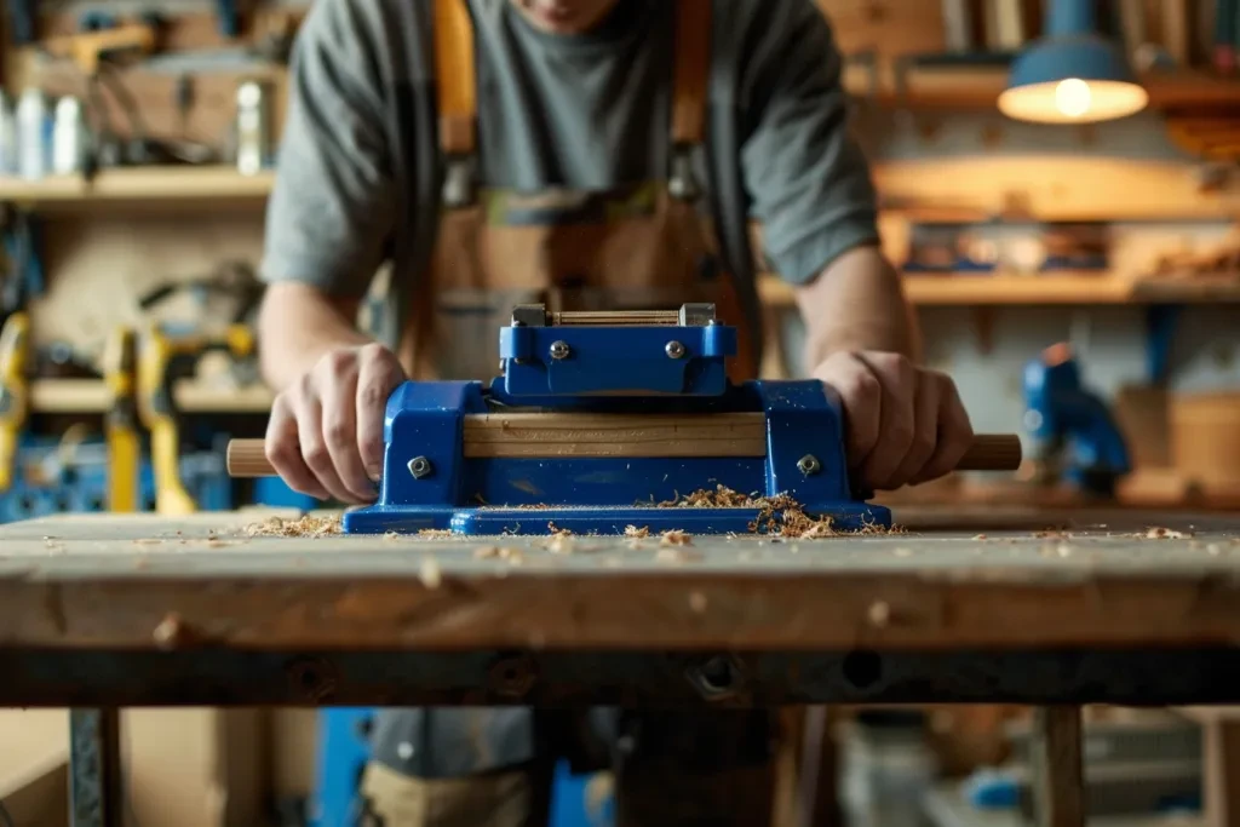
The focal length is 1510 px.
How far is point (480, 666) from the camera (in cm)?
99.2
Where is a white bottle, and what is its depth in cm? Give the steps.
Location: (34, 135)
Edge pixels: (33, 87), (34, 178)
Apparent span = √((34 - 33)² + (178 - 87)²) = 91 px
Real span ≈ 18.3 cm
Distance from the camera = focal length · real span / apparent span = 1510 · 18.3 / 91 = 303.7 cm
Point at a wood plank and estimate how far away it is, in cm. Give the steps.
Location: (614, 435)
Edge pixels: (465, 435), (765, 435)
Apparent span = 765 - 465 = 300 px
Real span ≈ 24.3 cm
Distance from the camera = focal length · real span / apparent span = 1510 · 24.3 / 300 = 122.3 cm
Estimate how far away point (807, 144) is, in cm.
170.2
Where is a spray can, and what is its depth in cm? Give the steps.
Location: (252, 127)
Edge pixels: (252, 81), (252, 173)
Apparent span = 173 - 81 = 92 px
Real span ≈ 18.4 cm
Distance from the camera = focal length · real span / apparent span = 1510 · 18.4 / 92 = 302.0 cm
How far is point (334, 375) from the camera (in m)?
1.253
